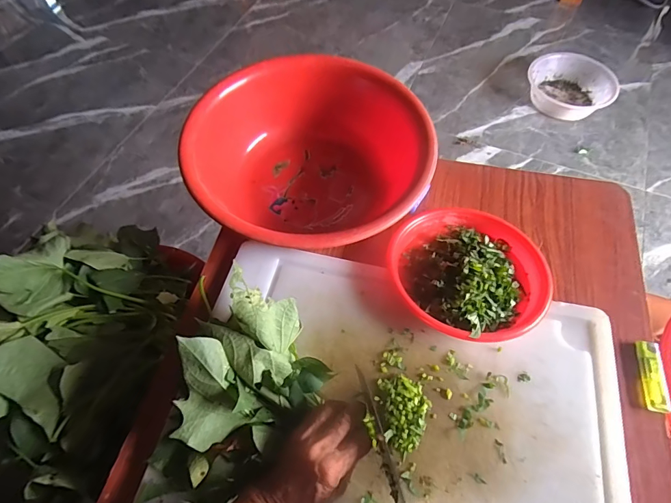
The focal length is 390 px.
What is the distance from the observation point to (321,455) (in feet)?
1.140

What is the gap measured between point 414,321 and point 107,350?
0.385 meters

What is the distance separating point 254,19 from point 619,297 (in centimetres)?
153.0

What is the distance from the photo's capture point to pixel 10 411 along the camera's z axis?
0.459m

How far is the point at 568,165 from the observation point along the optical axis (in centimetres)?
120.3

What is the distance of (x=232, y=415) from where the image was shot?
395 mm

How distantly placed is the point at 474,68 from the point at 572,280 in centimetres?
115.4

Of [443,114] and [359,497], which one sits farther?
[443,114]

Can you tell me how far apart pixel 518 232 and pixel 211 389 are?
43.4 centimetres

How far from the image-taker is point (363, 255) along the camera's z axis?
0.584 meters

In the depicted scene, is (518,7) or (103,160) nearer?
(103,160)

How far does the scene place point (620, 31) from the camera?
1.545 meters

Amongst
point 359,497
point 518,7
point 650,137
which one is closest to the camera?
point 359,497

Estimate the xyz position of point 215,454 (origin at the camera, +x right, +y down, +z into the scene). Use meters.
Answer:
(-0.117, 0.199, 0.384)

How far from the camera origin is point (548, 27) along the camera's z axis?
5.093 ft

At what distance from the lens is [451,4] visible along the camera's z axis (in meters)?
1.618

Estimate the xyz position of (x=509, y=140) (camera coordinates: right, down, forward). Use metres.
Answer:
(0.559, -0.357, 1.262)

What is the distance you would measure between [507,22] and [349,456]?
5.852ft

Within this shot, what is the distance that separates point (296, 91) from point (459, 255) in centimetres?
34.3

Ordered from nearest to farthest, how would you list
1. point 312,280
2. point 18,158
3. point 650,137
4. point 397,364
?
point 397,364 → point 312,280 → point 18,158 → point 650,137

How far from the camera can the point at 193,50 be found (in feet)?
4.549

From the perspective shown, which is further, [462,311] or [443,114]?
[443,114]

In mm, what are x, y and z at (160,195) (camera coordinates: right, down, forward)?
(-478, -154, 1071)
